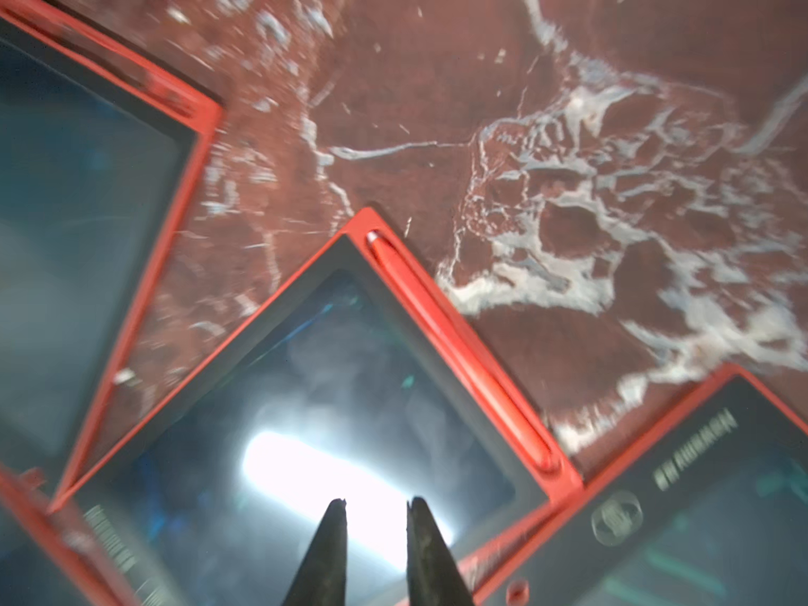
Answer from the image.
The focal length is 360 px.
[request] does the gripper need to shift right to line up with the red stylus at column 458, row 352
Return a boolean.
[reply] true
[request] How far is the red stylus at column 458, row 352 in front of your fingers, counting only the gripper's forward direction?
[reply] 6.8 centimeters
